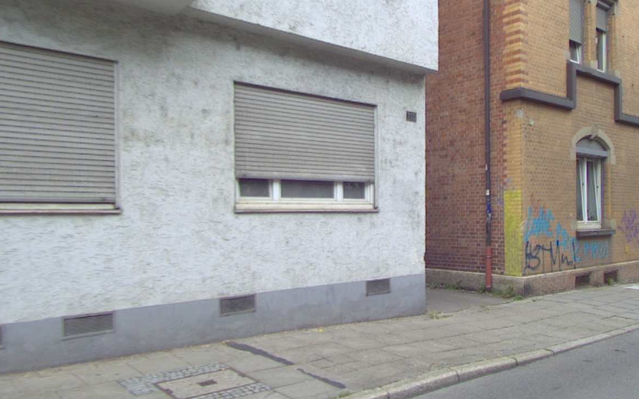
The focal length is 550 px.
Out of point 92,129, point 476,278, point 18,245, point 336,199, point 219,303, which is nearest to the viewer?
point 18,245

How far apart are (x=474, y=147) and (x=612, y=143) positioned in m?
4.12

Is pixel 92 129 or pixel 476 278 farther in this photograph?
pixel 476 278

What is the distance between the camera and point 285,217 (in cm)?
720

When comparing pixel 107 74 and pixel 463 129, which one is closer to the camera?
pixel 107 74

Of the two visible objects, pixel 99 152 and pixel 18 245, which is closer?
pixel 18 245

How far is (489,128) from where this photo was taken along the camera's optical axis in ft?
37.3

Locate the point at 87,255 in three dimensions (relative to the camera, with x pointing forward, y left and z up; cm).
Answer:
(566, 236, -56)

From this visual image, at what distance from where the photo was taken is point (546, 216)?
11368 mm

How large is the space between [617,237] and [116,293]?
12114mm

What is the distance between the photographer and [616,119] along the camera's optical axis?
13.4m

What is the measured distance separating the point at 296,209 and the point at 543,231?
6.38 m

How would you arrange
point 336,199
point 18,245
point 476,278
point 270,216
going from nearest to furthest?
point 18,245 → point 270,216 → point 336,199 → point 476,278

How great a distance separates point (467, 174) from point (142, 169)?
25.6 ft

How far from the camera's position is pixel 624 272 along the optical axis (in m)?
13.4

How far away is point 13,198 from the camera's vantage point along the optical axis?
5.30 m

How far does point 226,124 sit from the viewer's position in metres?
6.68

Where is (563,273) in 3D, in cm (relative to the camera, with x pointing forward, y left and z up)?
(1156, -523, -153)

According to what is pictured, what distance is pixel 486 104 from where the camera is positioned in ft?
37.9

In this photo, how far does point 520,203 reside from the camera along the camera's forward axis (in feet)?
35.9

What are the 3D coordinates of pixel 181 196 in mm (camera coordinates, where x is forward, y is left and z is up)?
(6302, 1561, 27)

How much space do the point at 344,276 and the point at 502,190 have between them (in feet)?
16.4

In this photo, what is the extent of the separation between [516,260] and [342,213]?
4.91 meters
